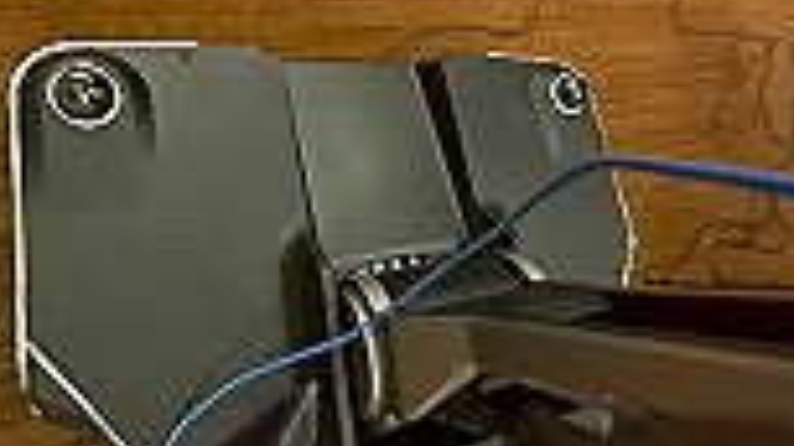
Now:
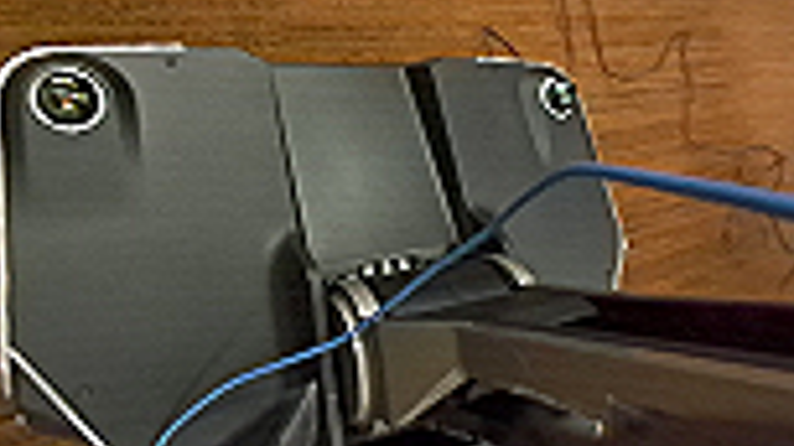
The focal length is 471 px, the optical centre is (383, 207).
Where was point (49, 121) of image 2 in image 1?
[65, 116]
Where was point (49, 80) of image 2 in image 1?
[66, 75]
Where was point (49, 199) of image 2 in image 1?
[65, 193]
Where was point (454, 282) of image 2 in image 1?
[465, 277]
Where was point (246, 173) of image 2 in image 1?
[258, 169]
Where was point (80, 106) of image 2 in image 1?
[96, 101]
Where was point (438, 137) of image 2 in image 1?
[449, 133]
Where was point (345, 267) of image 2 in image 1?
[355, 262]
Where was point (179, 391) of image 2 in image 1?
[192, 384]
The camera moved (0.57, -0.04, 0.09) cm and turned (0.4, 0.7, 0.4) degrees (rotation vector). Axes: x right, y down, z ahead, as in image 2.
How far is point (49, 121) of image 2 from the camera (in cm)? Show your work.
Match in image 1: (65, 116)
Lens distortion: small
Without the rotation = (65, 116) rotated by (-0.4, -0.7, -0.4) degrees = (56, 121)
Parallax in x = 56 - 49 = 7 px, too small to triangulate
Depth by eye: about 37.1 cm
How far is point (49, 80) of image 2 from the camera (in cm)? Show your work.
Match in image 1: (66, 75)
Lens distortion: small
Without the rotation = (66, 75) rotated by (-0.4, -0.7, -0.4) degrees = (57, 80)
Parallax in x = 57 - 49 = 8 px, too small to triangulate
Depth by eye: about 37.2 cm
